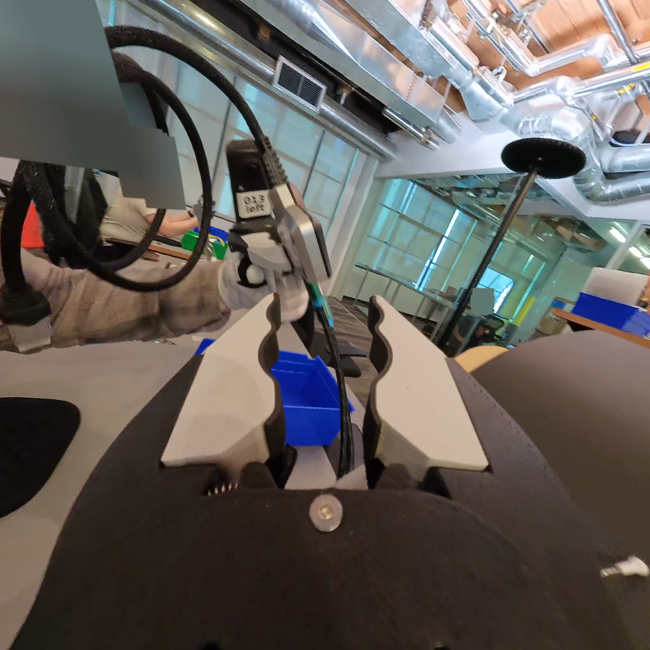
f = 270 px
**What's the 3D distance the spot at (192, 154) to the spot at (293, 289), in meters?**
5.106 meters.

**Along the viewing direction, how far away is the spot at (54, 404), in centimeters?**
41.0 centimeters.

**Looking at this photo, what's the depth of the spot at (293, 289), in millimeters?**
318 millimeters.

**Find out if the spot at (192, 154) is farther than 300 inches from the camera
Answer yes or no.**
No.

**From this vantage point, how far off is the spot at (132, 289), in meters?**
0.205 meters.

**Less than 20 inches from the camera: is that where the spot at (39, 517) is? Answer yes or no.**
Yes.

